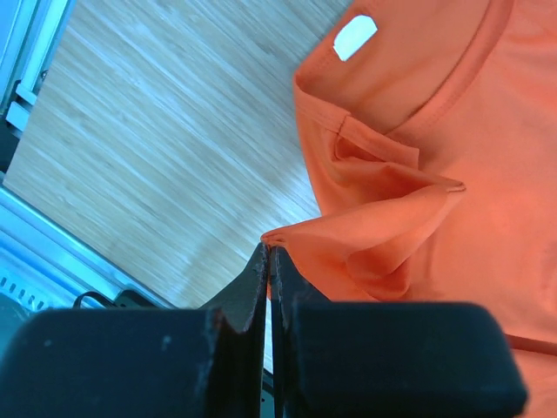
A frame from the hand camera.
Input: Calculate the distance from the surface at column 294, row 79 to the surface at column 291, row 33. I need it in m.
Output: 0.028
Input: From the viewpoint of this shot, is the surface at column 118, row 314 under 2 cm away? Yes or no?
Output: no
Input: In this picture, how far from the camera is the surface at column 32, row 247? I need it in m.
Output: 0.337
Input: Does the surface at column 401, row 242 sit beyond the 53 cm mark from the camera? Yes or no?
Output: no
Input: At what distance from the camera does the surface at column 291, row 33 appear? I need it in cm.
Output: 21.6
